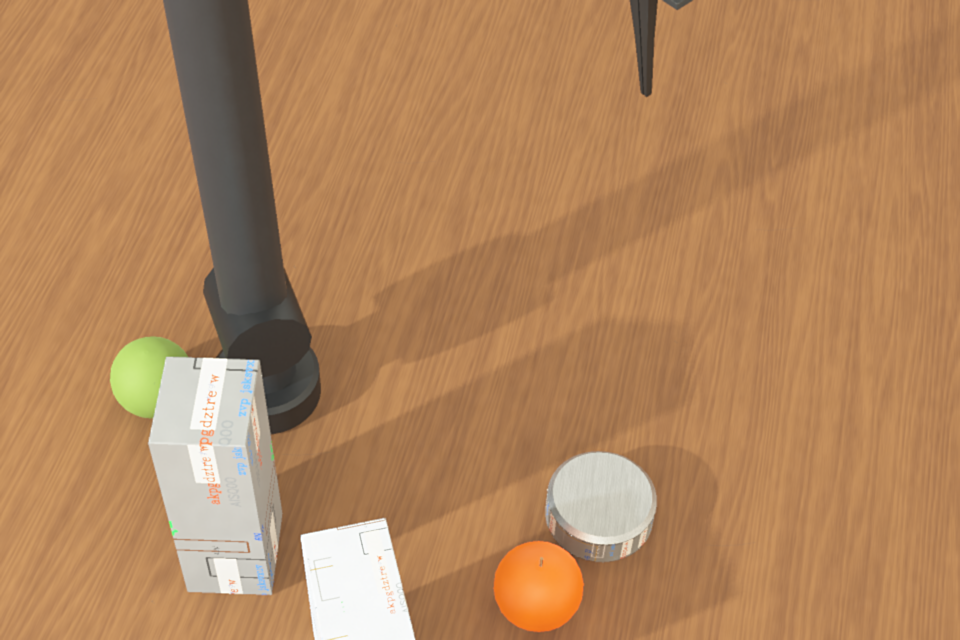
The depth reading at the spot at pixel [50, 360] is 124.3 cm.
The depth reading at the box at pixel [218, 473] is 97.9 cm.
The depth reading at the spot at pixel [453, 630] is 109.3 cm.
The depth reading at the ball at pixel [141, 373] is 116.0 cm.
